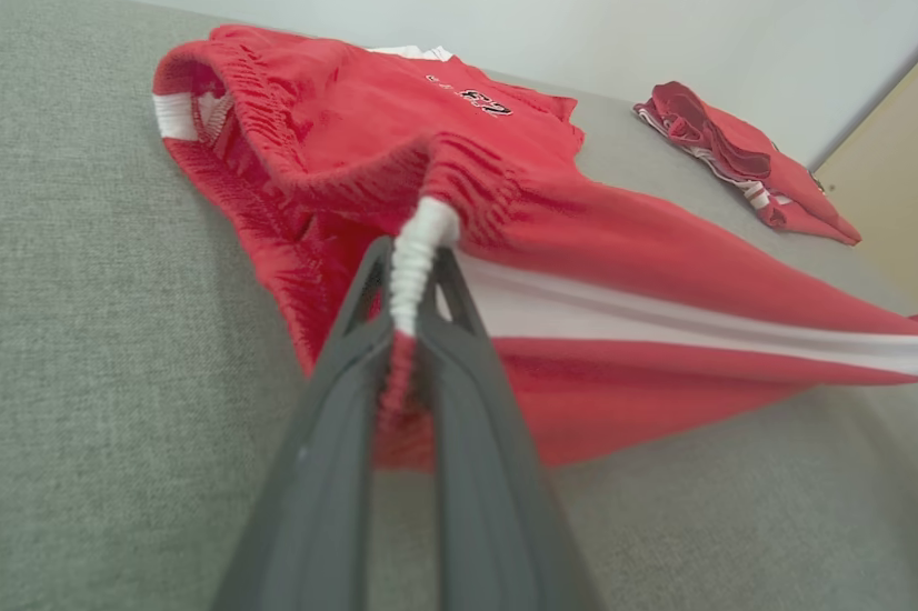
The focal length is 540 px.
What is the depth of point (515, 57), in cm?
69.8
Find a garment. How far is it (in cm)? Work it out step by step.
Pixel: (716, 138)
Edges: (655, 86), (836, 239)
Span in pixels = √((836 - 655)² + (239 - 86)²) = 237 px
True span ≈ 21.0 cm
Distance = focal length · true span / span in pixels = 540 · 21.0 / 237 = 47.8 cm
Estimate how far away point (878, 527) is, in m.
0.233
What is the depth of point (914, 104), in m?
1.026
